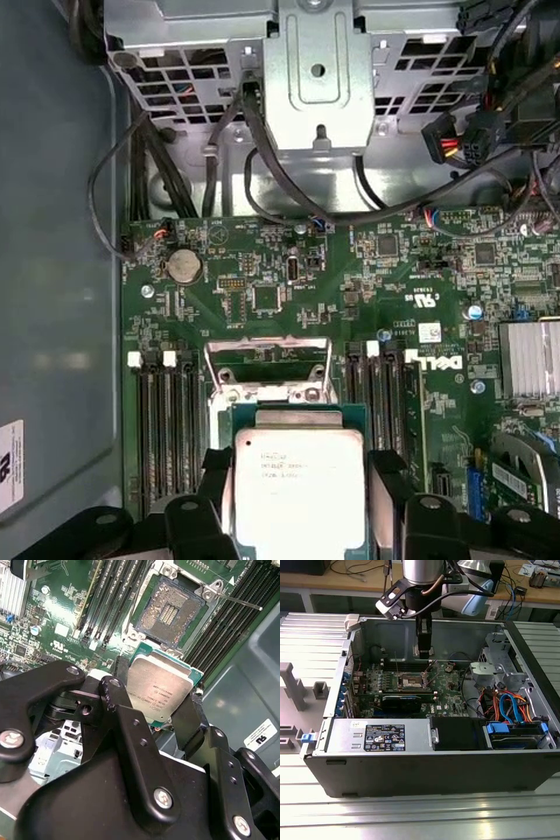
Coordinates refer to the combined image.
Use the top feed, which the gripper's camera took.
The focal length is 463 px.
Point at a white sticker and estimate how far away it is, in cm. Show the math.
Location: (10, 467)
Edge pixels: (10, 423), (10, 508)
Apparent span = 508 - 423 = 85 px
Actual span ≈ 3.0 cm
Depth = focal length * actual span / apparent span = 463 * 3.0 / 85 = 16.3 cm
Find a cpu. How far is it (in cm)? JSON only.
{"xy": [299, 490], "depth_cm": 14.7}
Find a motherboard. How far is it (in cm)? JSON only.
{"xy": [282, 292], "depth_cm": 27.9}
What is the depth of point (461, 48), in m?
0.219
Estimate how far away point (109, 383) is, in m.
0.266
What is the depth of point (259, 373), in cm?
27.5
